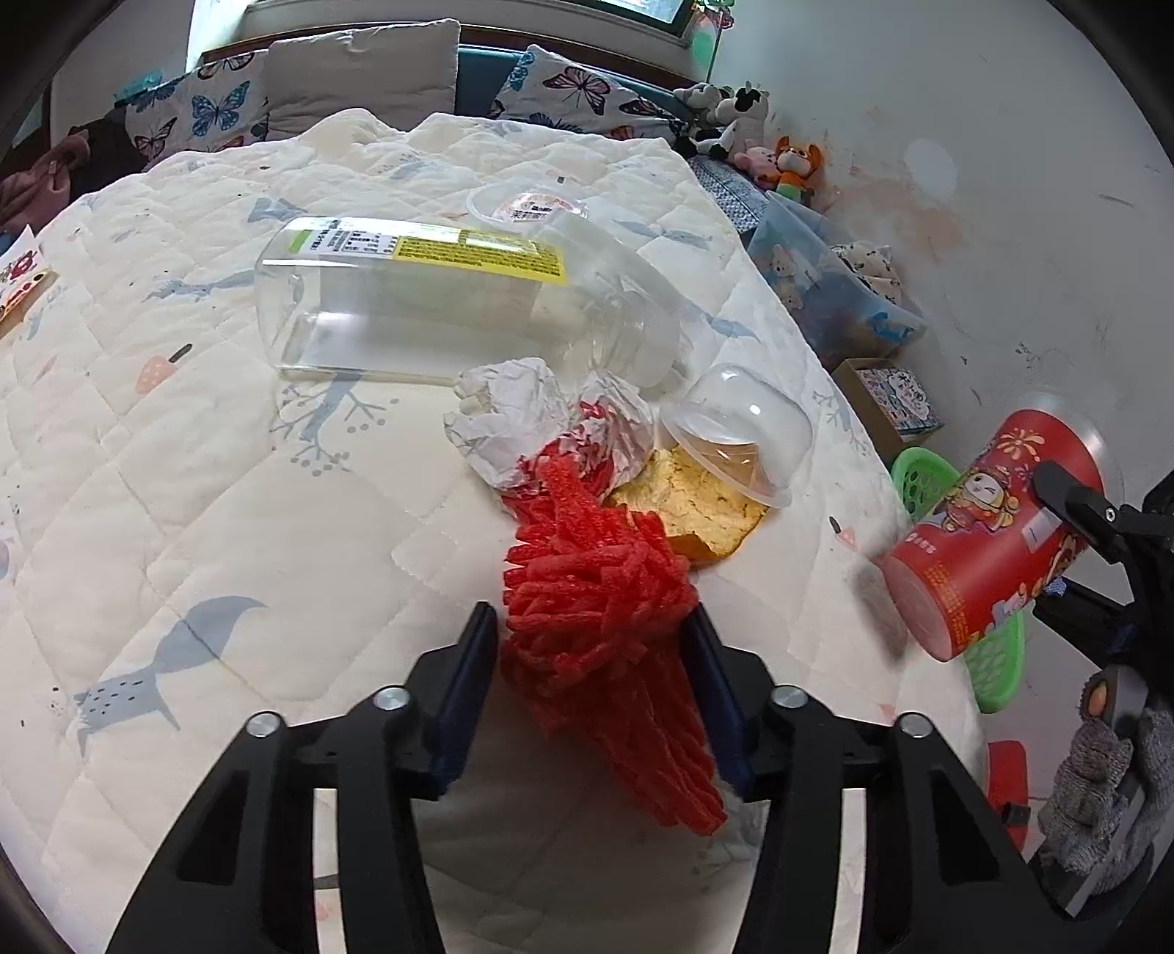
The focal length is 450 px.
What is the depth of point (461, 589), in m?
0.135
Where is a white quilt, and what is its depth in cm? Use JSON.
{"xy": [221, 541], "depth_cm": 11.3}
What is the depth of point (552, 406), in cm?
12.4
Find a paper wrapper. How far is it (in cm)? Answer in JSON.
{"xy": [515, 415], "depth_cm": 11.9}
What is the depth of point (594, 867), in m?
0.102
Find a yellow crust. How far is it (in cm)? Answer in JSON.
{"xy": [706, 518], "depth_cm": 16.8}
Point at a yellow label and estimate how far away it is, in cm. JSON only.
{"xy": [495, 253], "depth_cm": 13.9}
